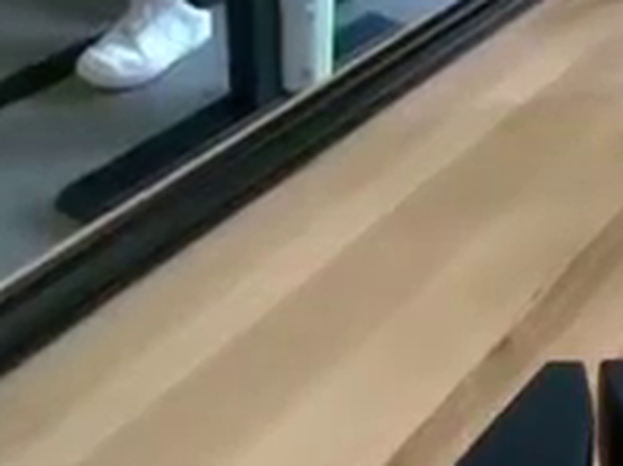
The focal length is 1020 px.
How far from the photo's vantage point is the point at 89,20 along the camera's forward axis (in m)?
1.976

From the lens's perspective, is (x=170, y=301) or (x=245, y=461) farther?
(x=170, y=301)

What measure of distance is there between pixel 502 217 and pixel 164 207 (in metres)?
0.154

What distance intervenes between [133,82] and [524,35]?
4.276 ft

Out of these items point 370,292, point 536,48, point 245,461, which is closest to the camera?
point 245,461

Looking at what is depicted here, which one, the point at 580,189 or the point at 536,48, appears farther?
the point at 536,48

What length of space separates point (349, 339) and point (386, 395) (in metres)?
0.034

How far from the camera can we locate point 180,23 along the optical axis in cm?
182.6

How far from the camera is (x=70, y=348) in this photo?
1.388ft

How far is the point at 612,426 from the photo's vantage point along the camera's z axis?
0.089 meters

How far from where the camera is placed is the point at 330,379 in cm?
40.4

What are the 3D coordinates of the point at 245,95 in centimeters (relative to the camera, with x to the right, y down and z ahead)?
(-9.7, -22.0, 167.4)

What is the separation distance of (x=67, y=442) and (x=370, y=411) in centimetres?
11.0

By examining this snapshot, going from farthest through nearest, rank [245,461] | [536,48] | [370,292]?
[536,48] → [370,292] → [245,461]

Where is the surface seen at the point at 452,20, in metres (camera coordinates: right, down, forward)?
(0.083, -0.125, 0.590)

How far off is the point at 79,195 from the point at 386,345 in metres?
1.235

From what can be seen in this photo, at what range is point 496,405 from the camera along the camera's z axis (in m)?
0.392

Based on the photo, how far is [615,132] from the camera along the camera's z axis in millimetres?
522

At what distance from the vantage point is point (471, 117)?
20.95 inches

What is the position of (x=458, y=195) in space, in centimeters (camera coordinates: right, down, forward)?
(7.2, -1.8, 48.6)

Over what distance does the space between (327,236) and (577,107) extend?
0.169 meters

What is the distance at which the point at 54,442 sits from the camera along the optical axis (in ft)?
1.278
